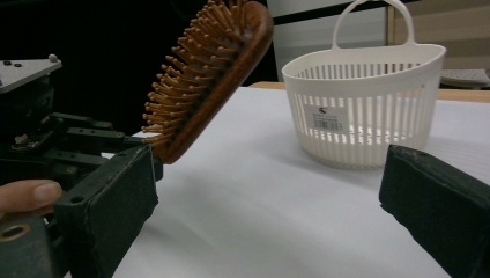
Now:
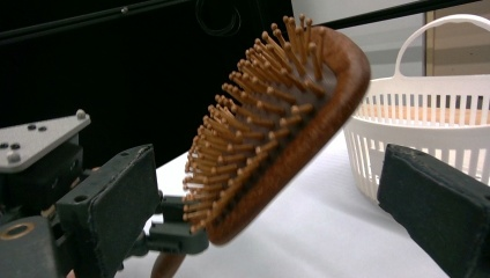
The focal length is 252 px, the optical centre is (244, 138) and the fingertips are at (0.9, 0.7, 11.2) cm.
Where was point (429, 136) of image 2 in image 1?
[350, 87]
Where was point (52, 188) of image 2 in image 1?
[27, 116]
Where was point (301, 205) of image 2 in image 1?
[249, 160]
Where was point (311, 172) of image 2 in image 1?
[262, 135]
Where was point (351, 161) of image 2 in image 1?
[295, 120]
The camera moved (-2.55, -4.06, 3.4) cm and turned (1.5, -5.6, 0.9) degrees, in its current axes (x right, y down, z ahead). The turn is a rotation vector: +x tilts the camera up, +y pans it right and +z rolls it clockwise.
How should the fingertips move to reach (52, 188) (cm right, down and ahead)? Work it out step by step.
Match in image 1: (27, 116)
Lens distortion: small
Without the rotation = (27, 116) rotated by (-1.5, 5.6, -0.9) degrees = (67, 127)
Shift in y = 127 − 188 = -61 px
Pixels from centre = 127 − 138 = -11 px
Depth = (focal length × move down − pixels from centre × move ahead) / shift = (252 × (-4.06) − (-11) × 3.4) / (-61) = (-1023.12 − (-37.4)) / (-61) = -985.72 / (-61) = 16.2 cm
Right of the camera = (x − centre x) × depth / focal length = (52 − 244) × 16.2 / 252 = -12.3 cm
Down from the camera = (y − centre y) × depth / focal length = (188 − 138) × 16.2 / 252 = 3.2 cm
Offset = (right, down, depth) − fingertips = (-12.3, 3.2, 16.2) − (0.9, 0.7, 11.2) = (-13.2, 2.5, 5.0) cm
Between the fingers? no
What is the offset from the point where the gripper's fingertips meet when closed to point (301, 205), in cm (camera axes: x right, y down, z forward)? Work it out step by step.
Match in image 1: (249, 160)
Lens distortion: small
Without the rotation = (249, 160) rotated by (-1.5, 5.6, -0.9) degrees = (274, 167)
Shift in y = 167 − 205 = -38 px
Pixels from centre = 167 − 138 = 29 px
Depth = (focal length × move down − pixels from centre × move ahead) / shift = (252 × (-4.06) − 29 × 3.4) / (-38) = (-1023.12 − 98.6) / (-38) = -1121.72 / (-38) = 29.5 cm
Right of the camera = (x − centre x) × depth / focal length = (301 − 244) × 29.5 / 252 = 6.7 cm
Down from the camera = (y − centre y) × depth / focal length = (205 − 138) × 29.5 / 252 = 7.8 cm
Offset = (right, down, depth) − fingertips = (6.7, 7.8, 29.5) − (0.9, 0.7, 11.2) = (5.8, 7.1, 18.3) cm
Between the fingers? no
